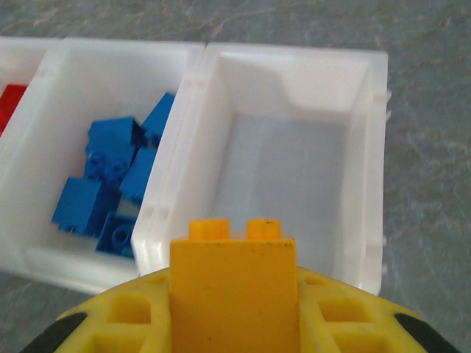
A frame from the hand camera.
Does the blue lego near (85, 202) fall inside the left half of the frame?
yes
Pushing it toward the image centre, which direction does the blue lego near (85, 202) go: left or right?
right
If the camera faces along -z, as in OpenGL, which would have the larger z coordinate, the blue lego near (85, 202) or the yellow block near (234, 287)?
the yellow block
